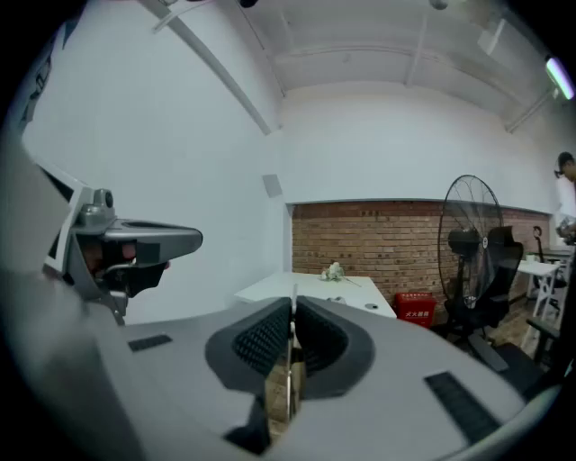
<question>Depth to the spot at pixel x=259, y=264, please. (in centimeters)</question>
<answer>Approximately 114.7 cm</answer>
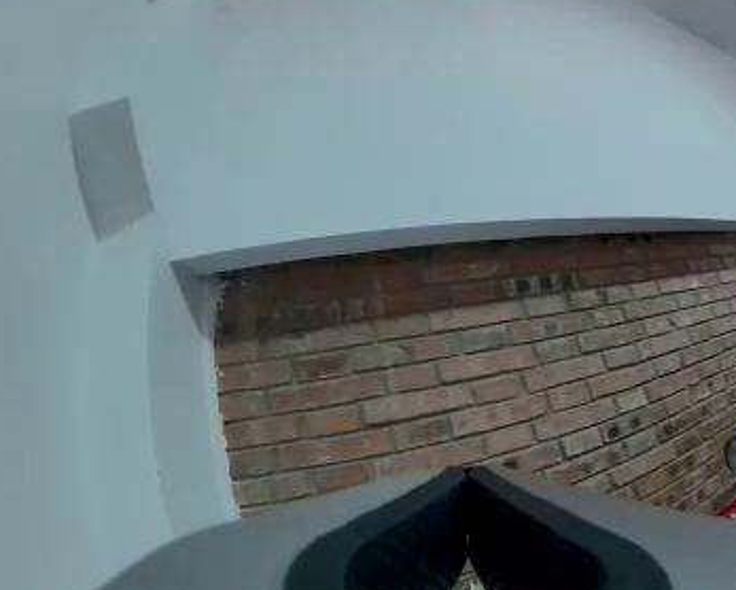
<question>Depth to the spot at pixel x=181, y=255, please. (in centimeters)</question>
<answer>Approximately 62.9 cm</answer>
